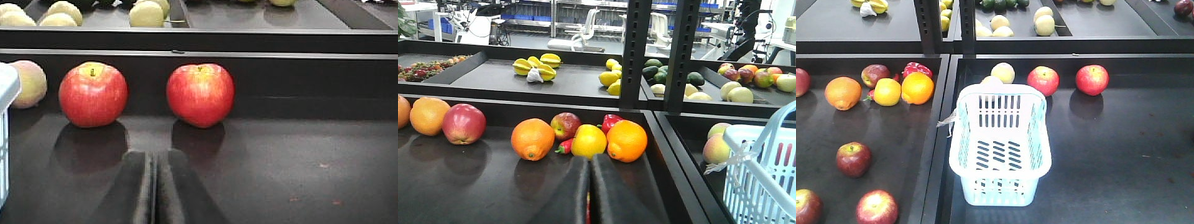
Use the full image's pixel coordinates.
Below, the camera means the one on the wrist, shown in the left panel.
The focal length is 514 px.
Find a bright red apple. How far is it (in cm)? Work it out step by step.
Location: (93, 94)
Opposite edges: (58, 94), (127, 94)
Apparent size = 127 - 58 = 69 px
True size ≈ 9.6 cm
Distance = focal length × true size / apparent size = 514 × 9.6 / 69 = 71.5 cm
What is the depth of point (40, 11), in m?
1.261
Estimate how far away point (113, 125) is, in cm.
75.0
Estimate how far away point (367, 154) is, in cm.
67.5
